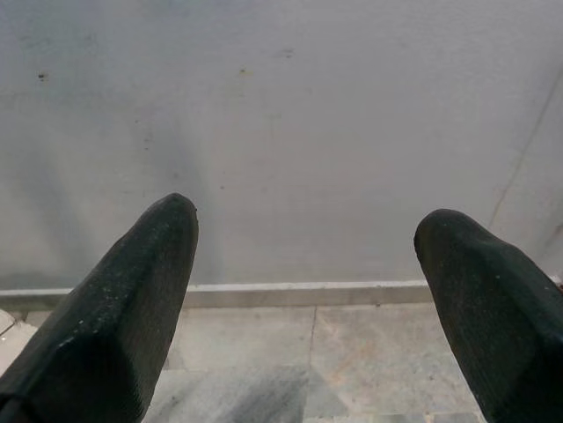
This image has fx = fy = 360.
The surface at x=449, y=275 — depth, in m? About 0.084 meters
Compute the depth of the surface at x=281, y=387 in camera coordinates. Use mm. About 825 millimeters
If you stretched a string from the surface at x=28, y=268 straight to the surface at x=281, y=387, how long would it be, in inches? About 26.4 inches
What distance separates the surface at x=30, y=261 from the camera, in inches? About 33.4 inches
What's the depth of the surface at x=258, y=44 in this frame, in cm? About 54.8 centimeters
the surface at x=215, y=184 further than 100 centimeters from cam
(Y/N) N
